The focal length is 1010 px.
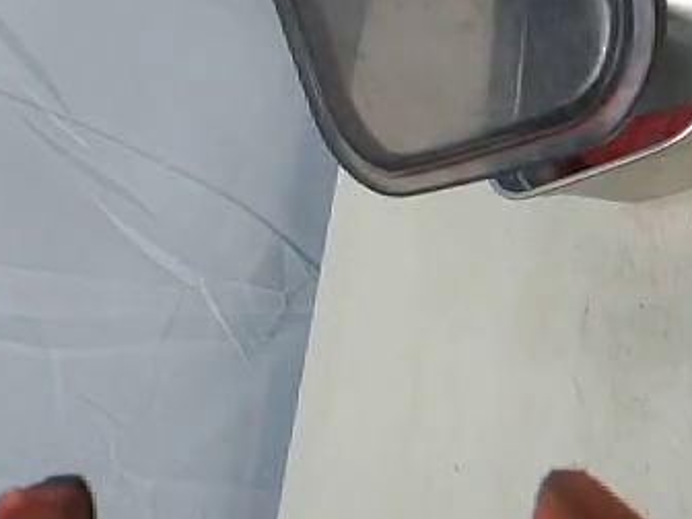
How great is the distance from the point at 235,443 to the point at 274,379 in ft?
0.193

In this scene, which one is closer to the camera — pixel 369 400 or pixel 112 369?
pixel 369 400

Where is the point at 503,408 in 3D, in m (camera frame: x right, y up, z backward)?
(0.078, -0.074, -0.502)

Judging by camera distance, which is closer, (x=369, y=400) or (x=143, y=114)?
(x=369, y=400)

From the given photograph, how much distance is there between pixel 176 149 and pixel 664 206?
0.439 metres

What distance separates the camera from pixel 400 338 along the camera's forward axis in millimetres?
618

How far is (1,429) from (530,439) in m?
0.412

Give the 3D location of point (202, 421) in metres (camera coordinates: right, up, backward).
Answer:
(-0.111, -0.126, -0.780)

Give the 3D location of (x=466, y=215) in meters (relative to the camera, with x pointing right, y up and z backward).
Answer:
(0.068, 0.025, -0.574)

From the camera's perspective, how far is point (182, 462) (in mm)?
773

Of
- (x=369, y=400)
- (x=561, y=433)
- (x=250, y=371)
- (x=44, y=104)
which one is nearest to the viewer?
(x=561, y=433)

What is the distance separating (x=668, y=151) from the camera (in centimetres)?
34.2

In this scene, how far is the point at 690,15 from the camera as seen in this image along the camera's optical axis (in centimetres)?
43.9

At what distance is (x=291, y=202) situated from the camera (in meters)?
0.811

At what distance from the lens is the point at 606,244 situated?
1.494 ft

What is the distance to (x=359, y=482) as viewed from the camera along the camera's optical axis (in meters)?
0.633

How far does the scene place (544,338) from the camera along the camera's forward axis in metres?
0.484

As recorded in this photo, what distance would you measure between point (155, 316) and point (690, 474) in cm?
47.3

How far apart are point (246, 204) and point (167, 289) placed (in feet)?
0.299

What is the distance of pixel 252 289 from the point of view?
798 millimetres

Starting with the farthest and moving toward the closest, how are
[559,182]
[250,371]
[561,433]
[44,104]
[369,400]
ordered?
[250,371], [44,104], [369,400], [561,433], [559,182]

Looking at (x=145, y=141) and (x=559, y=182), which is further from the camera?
(x=145, y=141)

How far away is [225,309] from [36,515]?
691 mm
